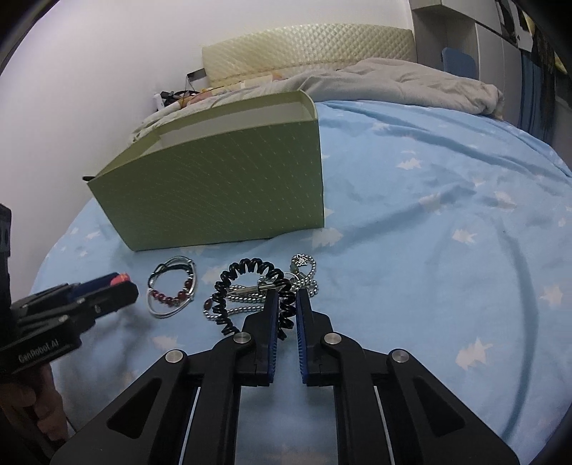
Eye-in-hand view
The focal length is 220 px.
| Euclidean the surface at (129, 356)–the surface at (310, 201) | 20.8 centimeters |
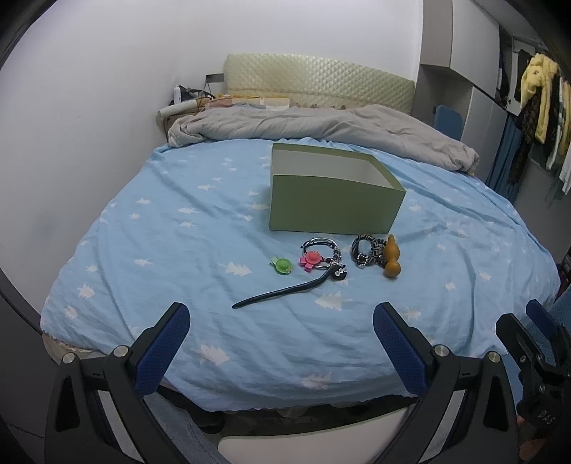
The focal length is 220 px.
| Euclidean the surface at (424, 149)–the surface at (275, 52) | 150.6 centimeters |
